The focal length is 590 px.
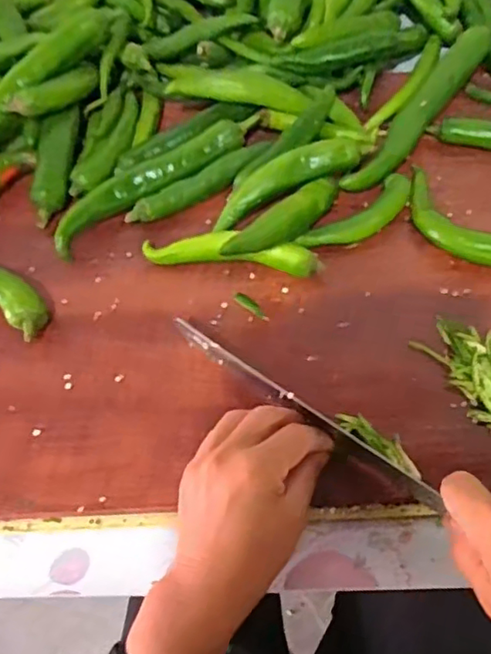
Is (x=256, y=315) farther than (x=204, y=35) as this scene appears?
No

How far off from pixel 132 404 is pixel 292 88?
0.30m

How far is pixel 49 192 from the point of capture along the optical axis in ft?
1.65

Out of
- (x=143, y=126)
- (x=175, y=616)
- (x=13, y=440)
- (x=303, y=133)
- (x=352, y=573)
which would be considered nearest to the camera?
(x=175, y=616)

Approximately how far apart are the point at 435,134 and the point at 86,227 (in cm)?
28.6

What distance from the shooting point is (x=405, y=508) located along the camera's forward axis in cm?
35.9

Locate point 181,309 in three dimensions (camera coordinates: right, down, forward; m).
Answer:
(-0.045, -0.011, 0.449)

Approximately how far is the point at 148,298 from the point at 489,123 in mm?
300

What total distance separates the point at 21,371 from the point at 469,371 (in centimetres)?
31.2

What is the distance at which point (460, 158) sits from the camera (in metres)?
0.49

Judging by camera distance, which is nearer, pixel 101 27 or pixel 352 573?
pixel 352 573

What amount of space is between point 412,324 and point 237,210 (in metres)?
0.16

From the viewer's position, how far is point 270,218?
0.42 metres

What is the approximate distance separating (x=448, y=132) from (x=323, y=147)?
0.11 m

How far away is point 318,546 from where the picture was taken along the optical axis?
356mm

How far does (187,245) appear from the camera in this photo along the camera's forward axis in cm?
47.1

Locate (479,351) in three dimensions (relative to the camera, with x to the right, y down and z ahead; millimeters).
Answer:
(158, 17, 388)

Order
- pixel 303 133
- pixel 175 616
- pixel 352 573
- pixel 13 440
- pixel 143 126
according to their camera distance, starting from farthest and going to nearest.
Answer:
1. pixel 143 126
2. pixel 303 133
3. pixel 13 440
4. pixel 352 573
5. pixel 175 616

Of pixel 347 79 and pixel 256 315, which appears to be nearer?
pixel 256 315

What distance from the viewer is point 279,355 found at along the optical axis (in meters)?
0.42

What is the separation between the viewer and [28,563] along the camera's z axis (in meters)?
0.37

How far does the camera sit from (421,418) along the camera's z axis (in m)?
0.38

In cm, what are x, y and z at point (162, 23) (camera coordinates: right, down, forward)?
(-7.0, -26.5, 59.7)
